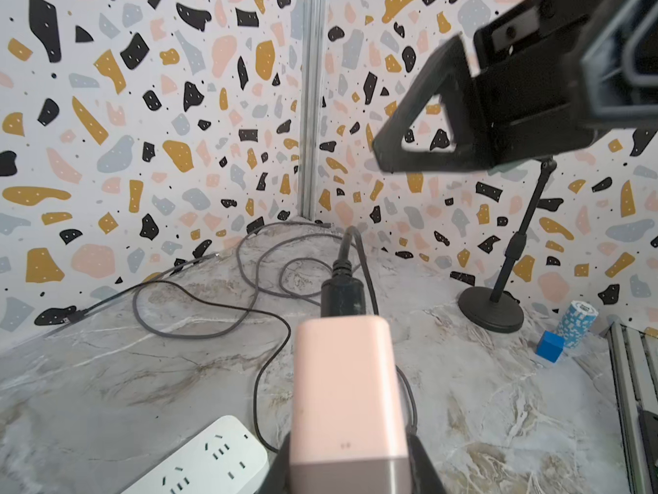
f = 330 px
How far into the scene is the pink charger @ (345, 393), counting from the camera (cm)? Round it. Return JSON.
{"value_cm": 7}
Camera-to-chips @ (575, 318) range (cm)? Round it. Return JSON.
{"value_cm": 50}
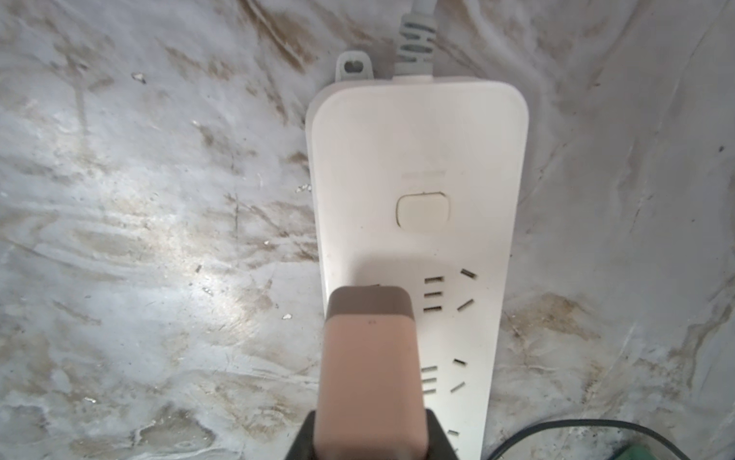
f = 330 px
How far into the scene is the charger @ (369, 356), counting from the camera (cm)? Round it. Return JSON.
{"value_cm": 8}
Camera-to-spot at (221, 262) range (cm)? Round it. Return JSON.
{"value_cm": 14}
